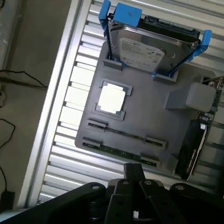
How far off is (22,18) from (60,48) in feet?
3.575

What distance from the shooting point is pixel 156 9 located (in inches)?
13.54

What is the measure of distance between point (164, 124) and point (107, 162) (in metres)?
0.131

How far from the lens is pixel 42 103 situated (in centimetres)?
122.8

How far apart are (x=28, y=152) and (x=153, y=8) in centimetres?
119.5

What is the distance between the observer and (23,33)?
120.3 cm

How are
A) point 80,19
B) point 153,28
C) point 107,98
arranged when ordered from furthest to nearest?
point 80,19 → point 107,98 → point 153,28

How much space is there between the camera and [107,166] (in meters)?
0.354

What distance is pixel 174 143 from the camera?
335 millimetres

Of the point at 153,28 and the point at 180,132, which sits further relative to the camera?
the point at 180,132

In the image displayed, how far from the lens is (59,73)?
35.5 cm

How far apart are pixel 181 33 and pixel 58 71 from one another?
24.2cm

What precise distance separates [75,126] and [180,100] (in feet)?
0.679

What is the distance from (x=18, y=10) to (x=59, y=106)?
106.2cm

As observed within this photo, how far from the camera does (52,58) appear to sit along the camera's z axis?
1.193m

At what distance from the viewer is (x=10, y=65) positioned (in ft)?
3.980

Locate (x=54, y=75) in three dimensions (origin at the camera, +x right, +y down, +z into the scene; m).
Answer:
(-0.110, -0.071, 0.355)

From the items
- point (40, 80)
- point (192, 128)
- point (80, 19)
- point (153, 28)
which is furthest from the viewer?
point (40, 80)

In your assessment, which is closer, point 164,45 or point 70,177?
point 164,45

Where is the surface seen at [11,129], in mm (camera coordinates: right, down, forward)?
(-675, 118, 1248)

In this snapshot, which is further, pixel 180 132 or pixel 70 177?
pixel 70 177

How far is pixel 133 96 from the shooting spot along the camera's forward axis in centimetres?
34.0

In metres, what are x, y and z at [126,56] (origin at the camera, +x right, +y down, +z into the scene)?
(0.023, -0.085, 0.281)
